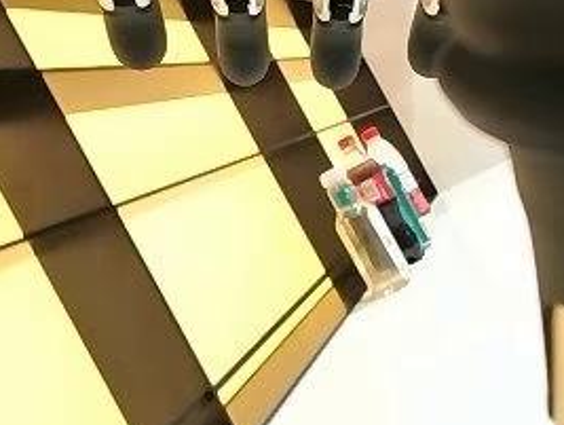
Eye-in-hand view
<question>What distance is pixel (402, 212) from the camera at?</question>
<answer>115.0 centimeters.</answer>
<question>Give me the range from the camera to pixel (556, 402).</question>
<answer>8.7 centimeters.</answer>
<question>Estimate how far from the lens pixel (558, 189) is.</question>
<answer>7.2 centimeters.</answer>
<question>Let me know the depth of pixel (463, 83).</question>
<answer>7.4 centimeters.</answer>
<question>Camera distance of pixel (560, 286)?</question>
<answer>7.9 centimeters.</answer>
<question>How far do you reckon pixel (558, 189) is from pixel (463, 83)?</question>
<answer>1.6 centimeters.</answer>
